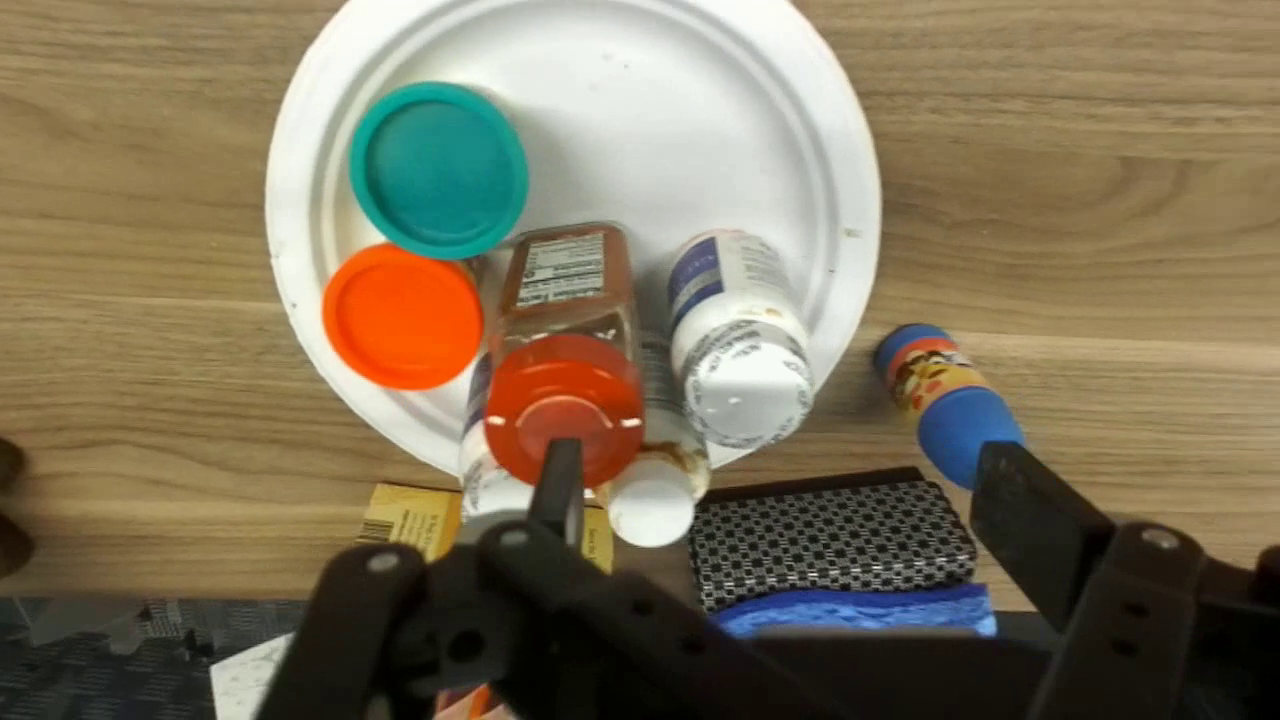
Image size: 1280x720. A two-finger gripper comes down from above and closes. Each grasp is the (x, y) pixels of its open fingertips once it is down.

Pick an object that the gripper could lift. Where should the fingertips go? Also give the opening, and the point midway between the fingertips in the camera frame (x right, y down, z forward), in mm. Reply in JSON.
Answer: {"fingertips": [[858, 417], [1037, 366]], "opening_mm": 67, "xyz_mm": [113, 10, 274]}

